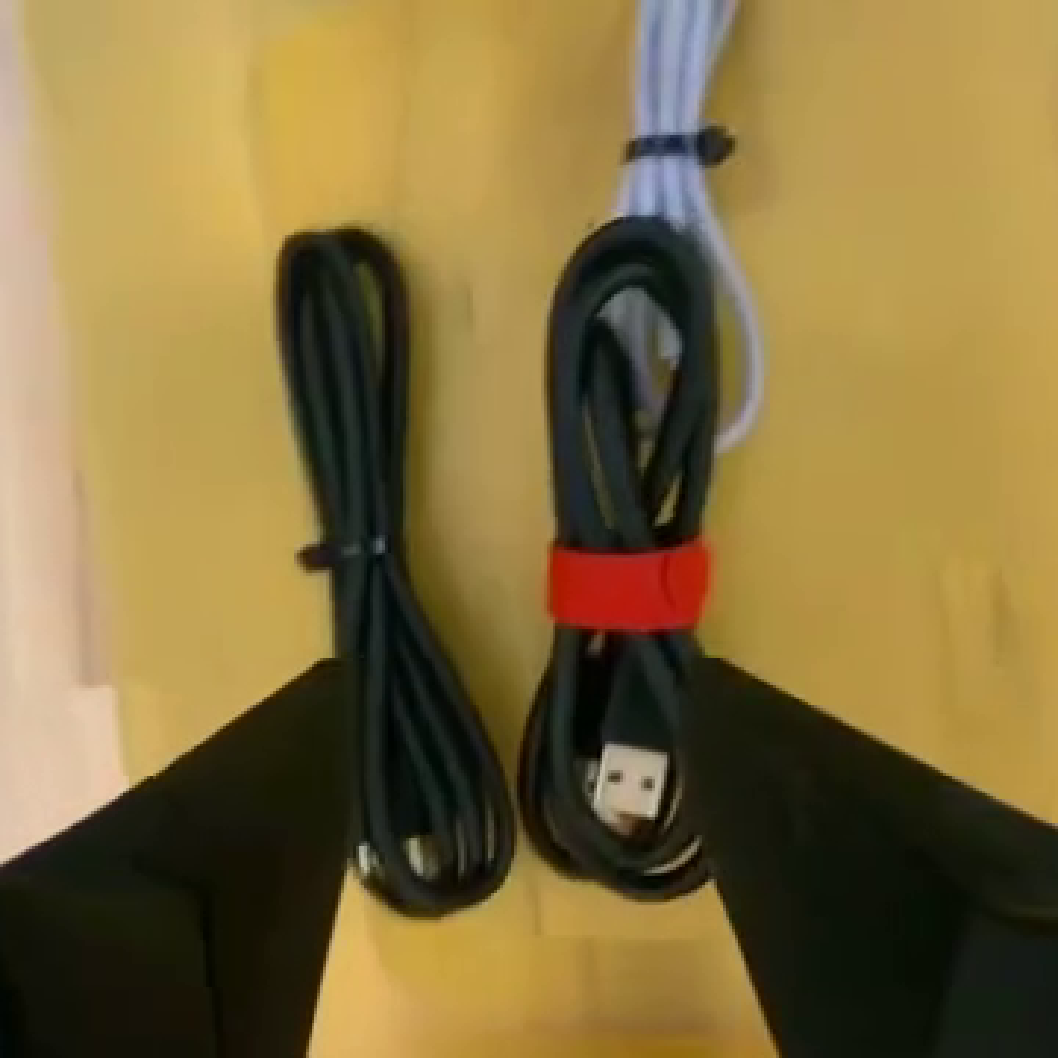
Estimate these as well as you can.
To grasp the red strap at pixel 627,589, the gripper must open about 1.4 centimeters.
At its longest, the red strap at pixel 627,589 measures roughly 2.8 centimeters.
Looking through the camera, the red strap at pixel 627,589 is about 15.8 centimeters away.
